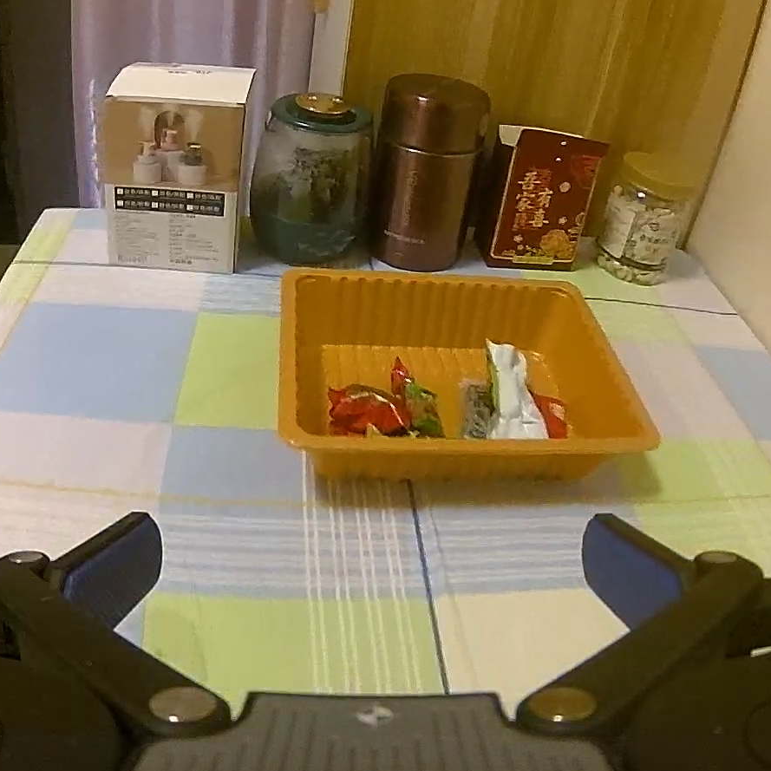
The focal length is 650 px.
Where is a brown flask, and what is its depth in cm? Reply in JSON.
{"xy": [431, 139], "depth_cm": 60.7}
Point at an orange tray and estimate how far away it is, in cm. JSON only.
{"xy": [344, 323], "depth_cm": 56.5}
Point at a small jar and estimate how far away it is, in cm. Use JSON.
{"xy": [648, 210], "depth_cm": 68.0}
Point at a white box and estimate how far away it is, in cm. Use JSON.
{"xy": [171, 131], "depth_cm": 53.6}
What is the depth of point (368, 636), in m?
0.361
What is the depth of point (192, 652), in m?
0.334
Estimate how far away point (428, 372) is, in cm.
55.9
